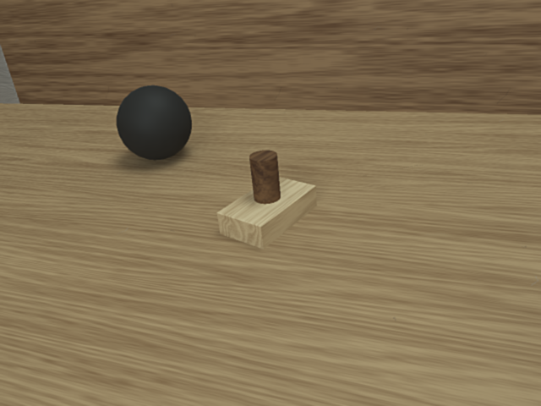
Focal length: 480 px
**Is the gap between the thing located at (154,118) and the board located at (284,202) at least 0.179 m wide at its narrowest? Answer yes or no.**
No.

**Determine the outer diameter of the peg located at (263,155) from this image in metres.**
0.018

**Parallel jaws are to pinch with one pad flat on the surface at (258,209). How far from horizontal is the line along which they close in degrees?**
90

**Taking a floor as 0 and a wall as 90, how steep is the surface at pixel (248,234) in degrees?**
90

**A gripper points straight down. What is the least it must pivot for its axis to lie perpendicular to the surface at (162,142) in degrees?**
75

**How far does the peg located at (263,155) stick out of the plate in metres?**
0.031

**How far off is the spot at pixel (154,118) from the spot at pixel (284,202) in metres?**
0.155

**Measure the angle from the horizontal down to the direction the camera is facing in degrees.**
28

